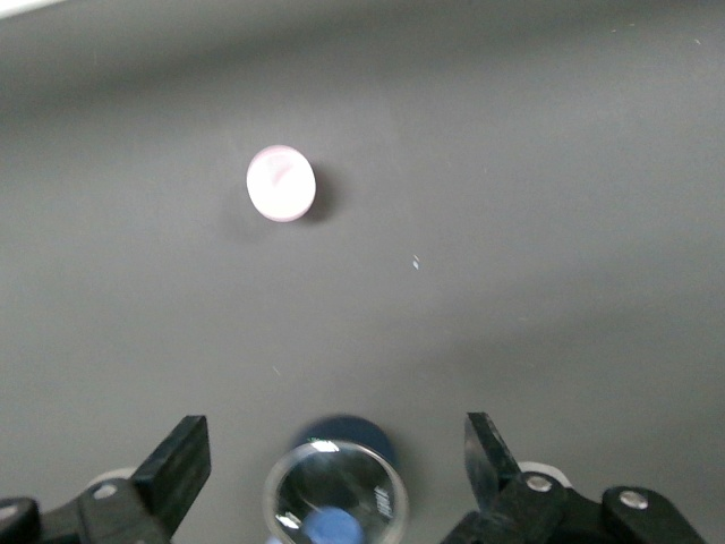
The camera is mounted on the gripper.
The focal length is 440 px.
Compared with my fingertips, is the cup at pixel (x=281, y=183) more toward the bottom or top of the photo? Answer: The cup at pixel (x=281, y=183) is closer to the top edge than the fingertips.
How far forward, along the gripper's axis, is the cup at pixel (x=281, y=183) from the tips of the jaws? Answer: I'd say 0.359 m.
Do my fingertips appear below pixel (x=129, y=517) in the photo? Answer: No.
